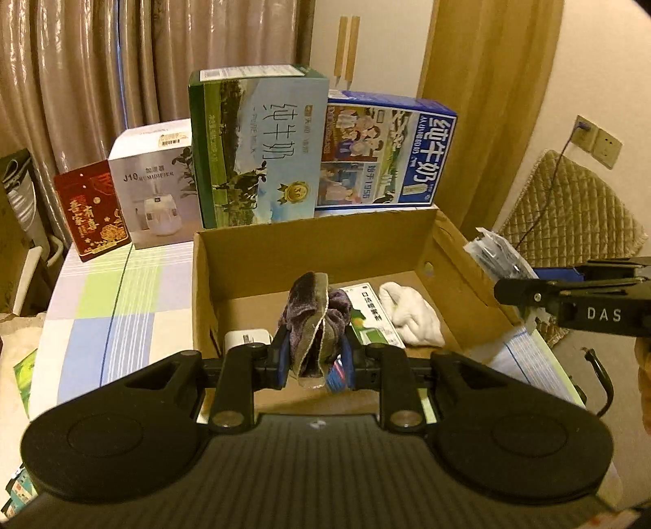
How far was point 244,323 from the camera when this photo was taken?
399 millimetres

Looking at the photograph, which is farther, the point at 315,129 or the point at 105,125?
the point at 105,125

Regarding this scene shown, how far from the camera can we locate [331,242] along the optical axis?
0.401m

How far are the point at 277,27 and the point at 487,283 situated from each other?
4.217 ft

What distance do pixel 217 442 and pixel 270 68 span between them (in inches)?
19.89

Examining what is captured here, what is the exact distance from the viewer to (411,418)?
6.0 cm

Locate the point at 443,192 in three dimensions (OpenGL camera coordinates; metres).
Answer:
(0.358, 0.187, -0.800)

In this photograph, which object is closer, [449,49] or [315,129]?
[315,129]

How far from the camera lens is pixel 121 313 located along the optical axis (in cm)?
38.0

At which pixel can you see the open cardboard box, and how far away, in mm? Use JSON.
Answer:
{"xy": [309, 248], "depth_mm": 398}

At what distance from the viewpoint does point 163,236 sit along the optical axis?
478 millimetres

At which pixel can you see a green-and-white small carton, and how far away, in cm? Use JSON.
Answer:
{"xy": [372, 318], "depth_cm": 38.8}

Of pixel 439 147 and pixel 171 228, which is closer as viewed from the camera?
pixel 171 228

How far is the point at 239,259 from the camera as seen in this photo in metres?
0.376

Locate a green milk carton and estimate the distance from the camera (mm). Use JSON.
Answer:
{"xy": [256, 151], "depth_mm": 436}

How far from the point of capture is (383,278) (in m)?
0.483

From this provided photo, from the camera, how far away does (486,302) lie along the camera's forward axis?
338 millimetres

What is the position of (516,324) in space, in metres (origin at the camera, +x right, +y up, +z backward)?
(0.222, -0.075, -0.280)

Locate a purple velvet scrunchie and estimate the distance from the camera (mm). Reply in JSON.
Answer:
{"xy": [313, 313], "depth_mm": 134}

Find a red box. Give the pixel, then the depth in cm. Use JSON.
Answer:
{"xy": [92, 212], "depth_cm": 39.9}

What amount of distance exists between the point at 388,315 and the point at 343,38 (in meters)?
0.872

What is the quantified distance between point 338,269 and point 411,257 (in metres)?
0.127

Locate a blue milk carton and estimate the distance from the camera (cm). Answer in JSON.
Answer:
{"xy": [387, 155], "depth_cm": 55.0}
